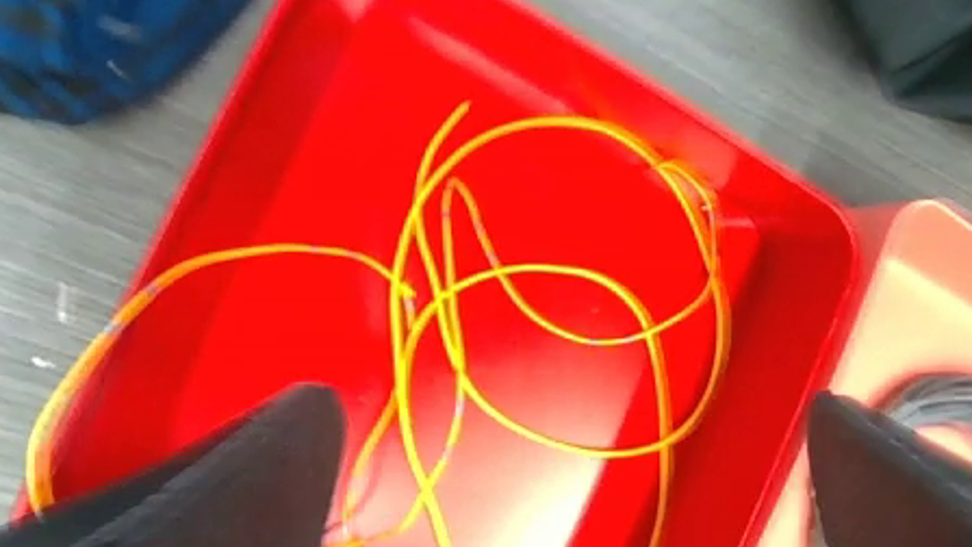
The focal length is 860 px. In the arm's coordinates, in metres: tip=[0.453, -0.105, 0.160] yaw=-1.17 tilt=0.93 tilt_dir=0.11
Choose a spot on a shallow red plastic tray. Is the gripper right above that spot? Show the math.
Shallow red plastic tray: pixel (385, 33)
Where the gripper would land: (424, 362)
Gap right in the picture ~ -0.013 m
Gap up in the picture ~ 0.103 m
Picture right, in the arm's axes = (cos(yaw), sin(yaw)) = (cos(-1.17), sin(-1.17)) = (0.390, -0.921)
Picture up, in the arm's axes = (-sin(yaw), cos(yaw)) = (0.921, 0.390)
Move = gap right * picture right + gap up * picture up = -0.013 * (0.390, -0.921) + 0.103 * (0.921, 0.390) = (0.090, 0.052) m
Goal = tip + move = (0.453, -0.105) + (0.090, 0.052) = (0.543, -0.053) m
Distance to move = sqrt(0.090**2 + 0.052**2) = 0.104 m
Lined up (within 0.02 m)? 0.104 >= 0.02, so no
